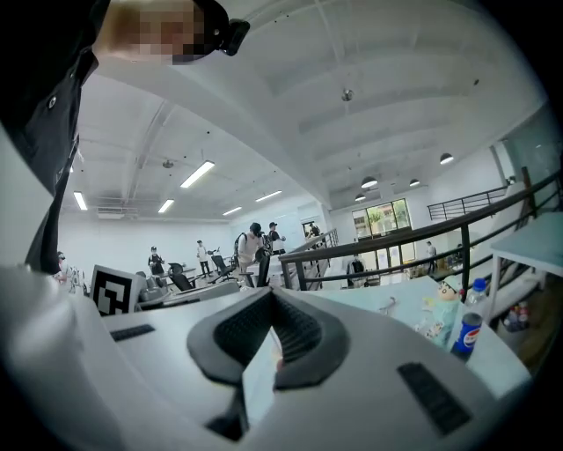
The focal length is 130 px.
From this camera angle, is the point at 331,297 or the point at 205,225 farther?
the point at 205,225

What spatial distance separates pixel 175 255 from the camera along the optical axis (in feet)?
15.880

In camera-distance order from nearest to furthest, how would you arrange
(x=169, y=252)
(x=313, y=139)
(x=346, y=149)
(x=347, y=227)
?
(x=313, y=139)
(x=346, y=149)
(x=169, y=252)
(x=347, y=227)

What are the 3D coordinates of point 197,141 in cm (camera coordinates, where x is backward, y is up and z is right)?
(-249.9, 193.1, -182.3)

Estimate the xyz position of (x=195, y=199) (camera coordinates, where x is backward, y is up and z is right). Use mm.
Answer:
(-5502, 1194, -3713)

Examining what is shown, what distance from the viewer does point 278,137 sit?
1.485m

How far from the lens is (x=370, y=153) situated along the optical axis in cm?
412.5

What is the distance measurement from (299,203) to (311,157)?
2097mm

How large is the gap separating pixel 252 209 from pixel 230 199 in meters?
1.280

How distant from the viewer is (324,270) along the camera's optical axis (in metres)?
2.638

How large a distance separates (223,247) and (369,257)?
8.274m

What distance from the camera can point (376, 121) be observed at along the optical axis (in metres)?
2.610

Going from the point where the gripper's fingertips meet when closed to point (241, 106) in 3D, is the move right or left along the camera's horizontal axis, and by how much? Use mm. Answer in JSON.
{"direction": "left", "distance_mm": 289}

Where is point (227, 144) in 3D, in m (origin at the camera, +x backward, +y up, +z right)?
(-2.933, 2.017, -1.242)

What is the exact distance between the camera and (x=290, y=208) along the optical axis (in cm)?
585.7

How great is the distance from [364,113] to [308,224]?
431.7cm

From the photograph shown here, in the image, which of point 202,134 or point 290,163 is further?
point 202,134

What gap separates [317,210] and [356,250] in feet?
16.003

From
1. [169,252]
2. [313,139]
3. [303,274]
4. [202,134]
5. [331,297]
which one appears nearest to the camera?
[331,297]

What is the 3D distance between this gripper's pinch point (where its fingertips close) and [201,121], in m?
3.215

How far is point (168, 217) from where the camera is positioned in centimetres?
467.4

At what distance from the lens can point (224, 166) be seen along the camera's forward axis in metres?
3.840

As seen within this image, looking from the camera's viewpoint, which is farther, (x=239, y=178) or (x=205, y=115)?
(x=239, y=178)

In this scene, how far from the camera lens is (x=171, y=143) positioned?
222.0cm

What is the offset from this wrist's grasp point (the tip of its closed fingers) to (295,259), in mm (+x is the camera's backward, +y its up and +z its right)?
(-975, -227, 155)

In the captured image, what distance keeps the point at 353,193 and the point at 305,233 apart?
3236 mm

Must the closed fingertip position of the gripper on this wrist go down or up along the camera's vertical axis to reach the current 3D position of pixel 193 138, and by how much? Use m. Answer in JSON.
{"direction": "up", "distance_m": 1.988}
